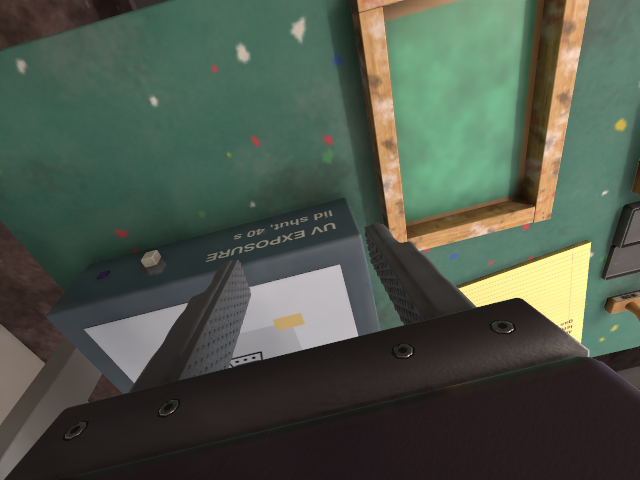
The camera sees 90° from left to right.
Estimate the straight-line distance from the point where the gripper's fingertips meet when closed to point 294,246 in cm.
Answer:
16.3

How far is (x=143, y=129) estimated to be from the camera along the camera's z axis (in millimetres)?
353

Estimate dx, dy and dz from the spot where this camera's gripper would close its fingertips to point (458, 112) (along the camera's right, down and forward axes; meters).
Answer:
(0.171, -0.162, 0.191)

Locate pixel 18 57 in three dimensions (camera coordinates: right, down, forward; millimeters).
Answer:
(-290, -176, 308)

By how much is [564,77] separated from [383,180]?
0.213 m

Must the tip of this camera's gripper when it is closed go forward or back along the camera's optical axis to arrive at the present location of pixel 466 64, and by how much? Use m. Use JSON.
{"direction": "forward", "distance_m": 0.164}

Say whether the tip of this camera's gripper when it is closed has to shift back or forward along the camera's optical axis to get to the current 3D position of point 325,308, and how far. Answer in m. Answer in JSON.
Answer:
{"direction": "forward", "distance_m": 0.199}

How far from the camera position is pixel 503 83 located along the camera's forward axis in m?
0.364

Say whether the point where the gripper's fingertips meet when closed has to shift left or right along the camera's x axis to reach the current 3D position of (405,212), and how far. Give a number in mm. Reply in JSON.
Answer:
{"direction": "right", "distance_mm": 125}

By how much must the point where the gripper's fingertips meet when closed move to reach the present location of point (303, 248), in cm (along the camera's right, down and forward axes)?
(-1.0, -0.3, 15.5)

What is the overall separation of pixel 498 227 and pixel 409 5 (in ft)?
0.944

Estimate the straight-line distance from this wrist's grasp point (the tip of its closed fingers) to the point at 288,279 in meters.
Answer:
0.175

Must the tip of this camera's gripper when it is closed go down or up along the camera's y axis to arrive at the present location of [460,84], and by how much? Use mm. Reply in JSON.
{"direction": "up", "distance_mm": 187}

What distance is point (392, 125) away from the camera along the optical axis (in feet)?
1.135

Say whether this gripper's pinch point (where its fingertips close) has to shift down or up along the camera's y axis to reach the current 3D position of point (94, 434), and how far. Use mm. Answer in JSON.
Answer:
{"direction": "down", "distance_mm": 27}

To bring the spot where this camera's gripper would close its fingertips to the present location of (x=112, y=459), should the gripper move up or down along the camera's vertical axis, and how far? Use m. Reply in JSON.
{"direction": "down", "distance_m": 0.028}

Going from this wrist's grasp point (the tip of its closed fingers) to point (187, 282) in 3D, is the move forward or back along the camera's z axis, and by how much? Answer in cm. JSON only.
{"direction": "forward", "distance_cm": 16.1}

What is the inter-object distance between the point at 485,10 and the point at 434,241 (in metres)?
0.259

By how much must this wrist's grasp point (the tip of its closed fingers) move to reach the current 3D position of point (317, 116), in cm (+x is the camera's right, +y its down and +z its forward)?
(0.5, -15.3, 17.9)

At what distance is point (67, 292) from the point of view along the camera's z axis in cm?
38.1
